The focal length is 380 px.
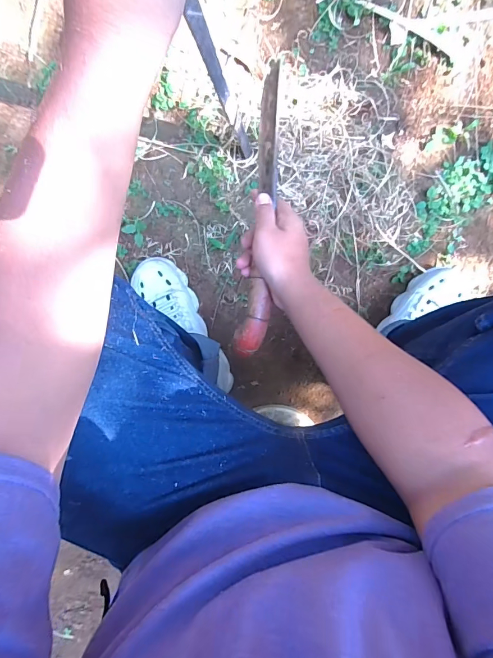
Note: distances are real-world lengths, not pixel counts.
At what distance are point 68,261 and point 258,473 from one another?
260mm

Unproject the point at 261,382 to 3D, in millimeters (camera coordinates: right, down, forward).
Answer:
(29, 103, 727)

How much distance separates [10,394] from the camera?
21.1 cm

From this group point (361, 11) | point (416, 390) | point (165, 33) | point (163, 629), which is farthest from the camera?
point (361, 11)

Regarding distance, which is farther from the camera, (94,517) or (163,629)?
(94,517)

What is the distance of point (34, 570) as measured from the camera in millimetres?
194

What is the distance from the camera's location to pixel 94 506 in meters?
0.316

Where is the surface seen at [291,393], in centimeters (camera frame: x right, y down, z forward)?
(8.6, 12.4, 72.7)

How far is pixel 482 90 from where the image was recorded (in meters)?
0.645

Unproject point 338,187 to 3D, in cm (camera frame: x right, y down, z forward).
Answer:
(15.7, -24.0, 64.4)

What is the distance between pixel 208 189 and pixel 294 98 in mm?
209

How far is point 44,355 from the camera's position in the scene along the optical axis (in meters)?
0.216

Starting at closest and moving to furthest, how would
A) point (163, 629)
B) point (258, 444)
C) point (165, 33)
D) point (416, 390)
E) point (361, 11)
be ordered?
point (165, 33) < point (163, 629) < point (416, 390) < point (258, 444) < point (361, 11)

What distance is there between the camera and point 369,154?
63.3 centimetres

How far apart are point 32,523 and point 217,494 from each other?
17.4cm

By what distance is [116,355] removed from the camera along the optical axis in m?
0.311

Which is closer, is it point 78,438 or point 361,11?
point 78,438

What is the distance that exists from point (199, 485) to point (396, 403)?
0.619ft

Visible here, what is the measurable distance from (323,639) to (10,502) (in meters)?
0.177

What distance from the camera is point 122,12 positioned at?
0.573 ft

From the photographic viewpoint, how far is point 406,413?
295 millimetres

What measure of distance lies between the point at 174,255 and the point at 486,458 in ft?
1.872

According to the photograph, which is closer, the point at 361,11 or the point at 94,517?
the point at 94,517
